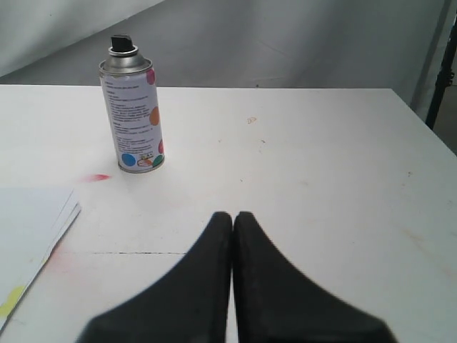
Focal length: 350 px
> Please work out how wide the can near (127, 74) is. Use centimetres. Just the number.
5.5
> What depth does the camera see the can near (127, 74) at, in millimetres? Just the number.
359
